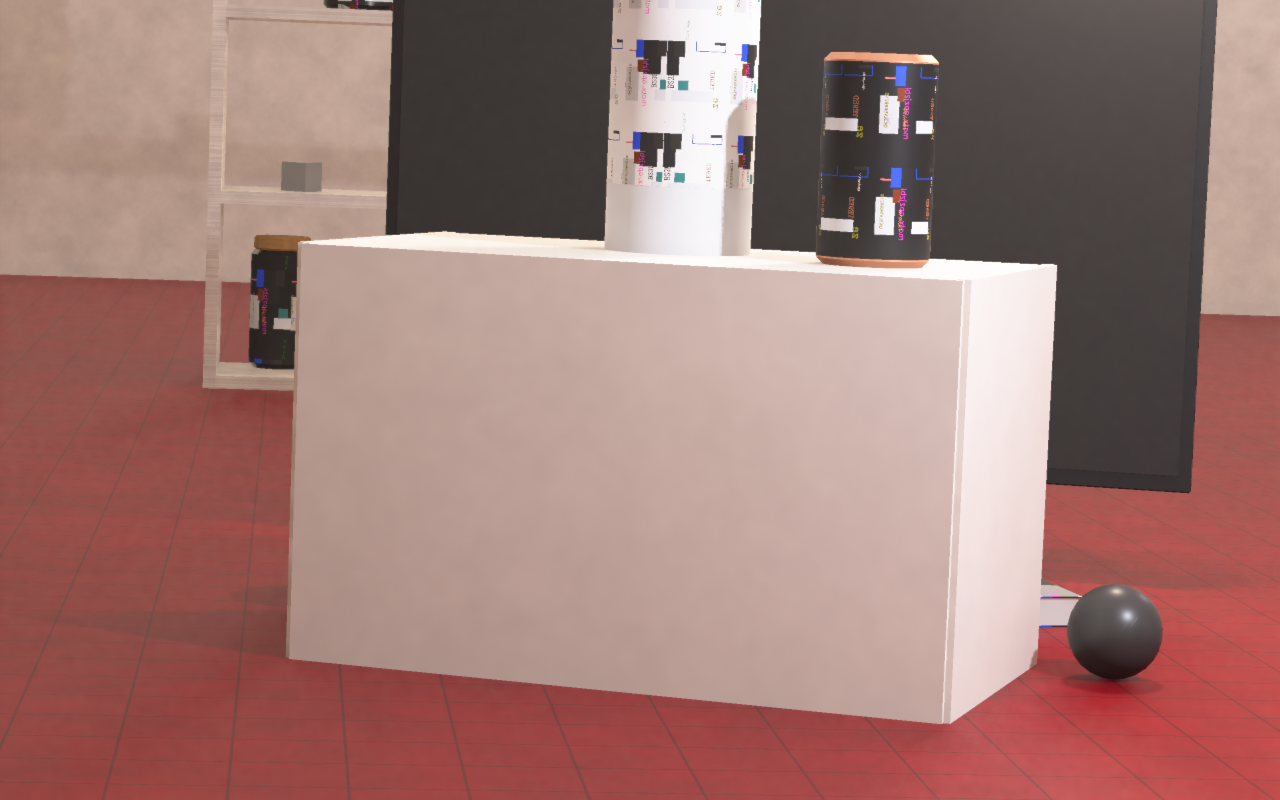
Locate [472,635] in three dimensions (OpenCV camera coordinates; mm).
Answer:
(-96, 135, 1926)

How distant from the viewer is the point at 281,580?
227.0 cm

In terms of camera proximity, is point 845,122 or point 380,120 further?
point 380,120

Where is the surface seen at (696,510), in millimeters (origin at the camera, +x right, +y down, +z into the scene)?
(32, 62, 1877)

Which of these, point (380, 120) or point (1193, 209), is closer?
point (1193, 209)

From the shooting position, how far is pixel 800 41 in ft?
7.93

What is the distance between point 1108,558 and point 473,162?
56.6cm

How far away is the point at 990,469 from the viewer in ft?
6.22

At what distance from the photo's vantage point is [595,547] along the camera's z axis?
1898 mm

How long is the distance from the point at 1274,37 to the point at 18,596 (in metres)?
3.87

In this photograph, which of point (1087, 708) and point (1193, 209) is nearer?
point (1087, 708)

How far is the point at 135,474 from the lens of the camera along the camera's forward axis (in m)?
2.83

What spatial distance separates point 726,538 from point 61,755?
0.41 metres

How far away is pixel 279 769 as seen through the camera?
165.1cm

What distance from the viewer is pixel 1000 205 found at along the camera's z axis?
7.854 ft

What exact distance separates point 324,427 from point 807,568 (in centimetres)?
30.0

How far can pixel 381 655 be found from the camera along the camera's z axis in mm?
1946
